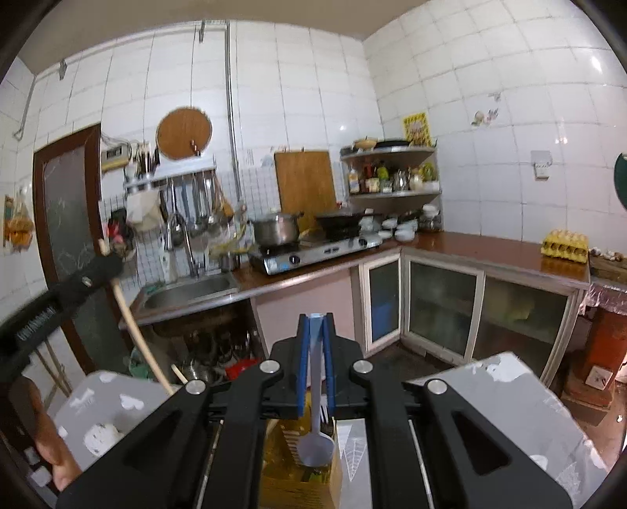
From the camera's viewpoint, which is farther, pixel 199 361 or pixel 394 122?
pixel 394 122

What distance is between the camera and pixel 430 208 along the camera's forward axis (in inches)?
64.90

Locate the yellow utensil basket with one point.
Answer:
[297, 489]

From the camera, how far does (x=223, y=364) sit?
1338mm

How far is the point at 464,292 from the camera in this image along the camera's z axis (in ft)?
3.521

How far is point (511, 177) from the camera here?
109.2 centimetres

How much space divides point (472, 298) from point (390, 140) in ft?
3.967

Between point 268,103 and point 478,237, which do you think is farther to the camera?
point 268,103

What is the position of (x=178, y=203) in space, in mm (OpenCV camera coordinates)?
(-816, -320, 1262)

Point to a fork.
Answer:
(325, 412)

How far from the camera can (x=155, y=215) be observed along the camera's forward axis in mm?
1137

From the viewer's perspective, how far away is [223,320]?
3.477ft

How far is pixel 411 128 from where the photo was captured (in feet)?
5.532

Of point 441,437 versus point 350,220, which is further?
point 350,220

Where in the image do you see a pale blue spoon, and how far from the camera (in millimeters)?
(315, 450), 136 millimeters

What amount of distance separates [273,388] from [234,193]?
1.538 metres

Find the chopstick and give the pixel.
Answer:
[133, 329]

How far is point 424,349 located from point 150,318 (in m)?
1.554

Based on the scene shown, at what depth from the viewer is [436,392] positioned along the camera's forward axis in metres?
0.060

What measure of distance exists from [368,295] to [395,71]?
192.2 cm

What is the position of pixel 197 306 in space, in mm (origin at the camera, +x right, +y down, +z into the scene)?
(-479, 202, 896)
